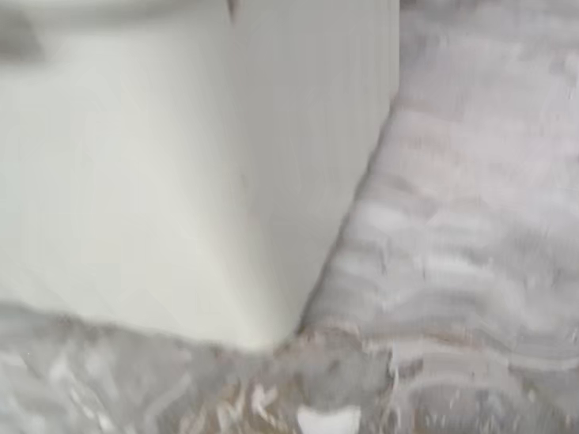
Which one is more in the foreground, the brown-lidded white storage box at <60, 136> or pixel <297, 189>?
The brown-lidded white storage box at <60, 136>
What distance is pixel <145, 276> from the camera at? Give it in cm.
Roughly 18.3 centimeters
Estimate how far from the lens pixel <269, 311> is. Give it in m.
Roughly 0.182 meters
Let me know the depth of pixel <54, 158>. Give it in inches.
Roughly 5.9 inches
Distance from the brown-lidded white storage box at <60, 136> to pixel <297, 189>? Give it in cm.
Roughly 6.9 centimeters
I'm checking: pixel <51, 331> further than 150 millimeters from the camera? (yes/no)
Yes
